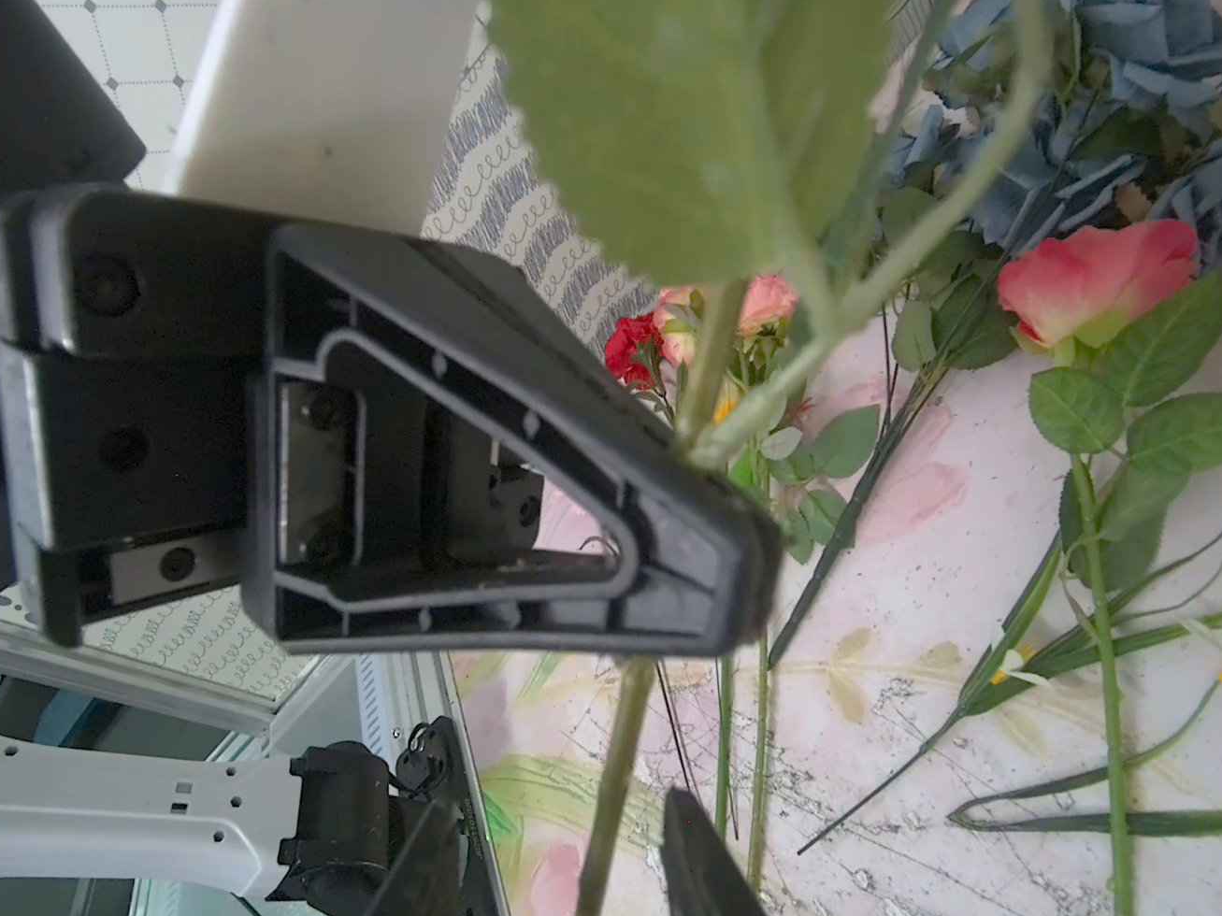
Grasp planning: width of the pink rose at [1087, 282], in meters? Best guess: 0.048 m.
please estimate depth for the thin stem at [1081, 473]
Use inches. 11.8 in or so.
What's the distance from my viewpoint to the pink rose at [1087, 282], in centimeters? That's 30.4 cm.
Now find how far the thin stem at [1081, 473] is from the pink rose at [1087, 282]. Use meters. Around 0.087 m.
